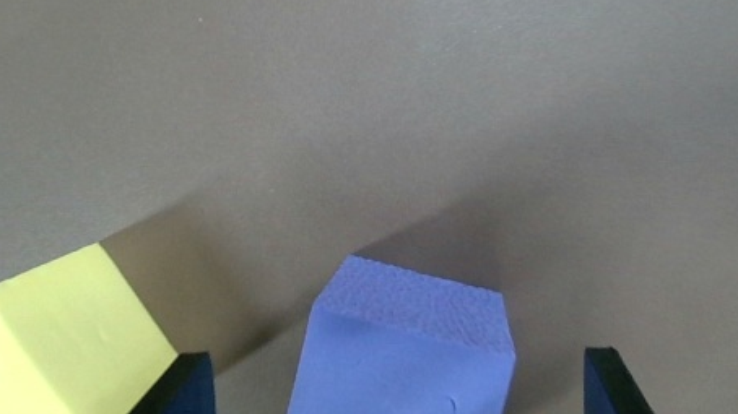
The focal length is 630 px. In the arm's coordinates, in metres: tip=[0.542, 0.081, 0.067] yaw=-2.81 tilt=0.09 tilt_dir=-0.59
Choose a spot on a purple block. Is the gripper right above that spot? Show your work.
Purple block: at (407, 357)
Where the gripper would land: (405, 339)
Offset right in the image ≈ 0.001 m
Offset up in the image ≈ -0.006 m
Image right, in the arm's axes = (cos(yaw), sin(yaw)) = (cos(-2.81), sin(-2.81)) = (-0.946, -0.326)
Image up, in the arm's axes = (-sin(yaw), cos(yaw)) = (0.326, -0.946)
Move = offset right · image right + offset up · image up = 0.001 · (-0.946, -0.326) + (-0.006) · (0.326, -0.946) = (-0.003, 0.005) m
Goal = tip + move = (0.542, 0.081) + (-0.003, 0.005) = (0.539, 0.086) m
Length of the move = √((-0.003)² + 0.005²) = 0.006 m
Lined up (within 0.02 m)? 0.006 < 0.02, so yes
